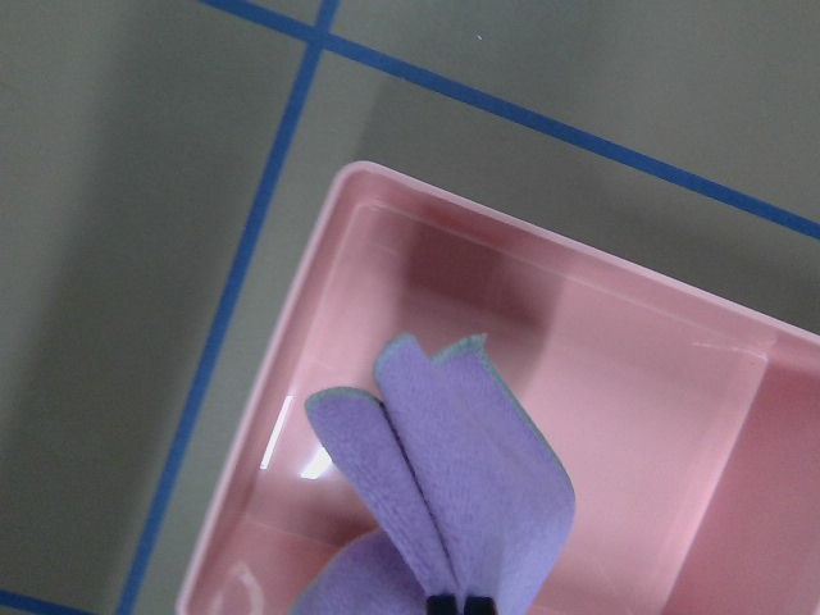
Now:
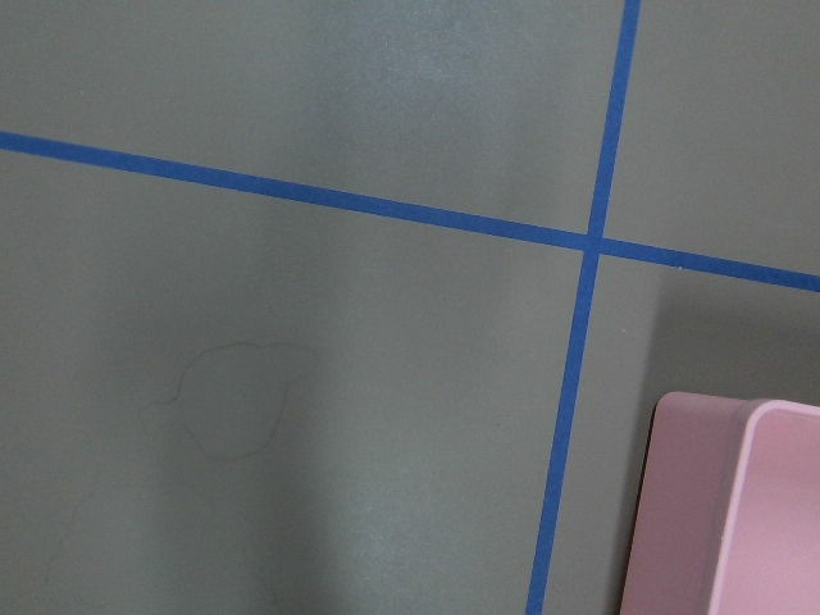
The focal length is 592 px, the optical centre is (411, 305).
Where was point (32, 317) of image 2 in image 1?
out of view
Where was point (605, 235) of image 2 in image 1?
[330, 30]
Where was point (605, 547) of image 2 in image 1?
hidden
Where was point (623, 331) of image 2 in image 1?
[329, 129]
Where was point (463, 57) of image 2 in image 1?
out of view
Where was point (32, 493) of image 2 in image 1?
out of view
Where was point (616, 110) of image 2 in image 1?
out of view
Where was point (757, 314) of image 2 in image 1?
[467, 138]
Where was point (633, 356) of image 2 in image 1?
[336, 157]
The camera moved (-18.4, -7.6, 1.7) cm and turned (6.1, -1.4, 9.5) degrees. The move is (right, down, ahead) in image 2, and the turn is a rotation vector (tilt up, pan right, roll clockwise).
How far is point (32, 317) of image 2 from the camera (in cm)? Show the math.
Same point in image 1: out of view, so can't triangulate
Depth ≈ 33.6 cm
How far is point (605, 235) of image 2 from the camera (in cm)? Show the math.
Same point in image 1: (330, 30)
Lens distortion: small
With the camera's turn undone = (330, 30) rotated by (-6.1, 1.4, -9.5) degrees = (310, 119)
Parallax in x = 310 − 605 = -295 px
Pixels from centre = 310 − 411 = -101 px
Depth = (focal length × move right − pixels from centre × move ahead) / parallax = (592 × (-18.4) − (-101) × 1.7) / (-295) = (-10892.8 − (-171.7)) / (-295) = -10721.1 / (-295) = 36.3 cm
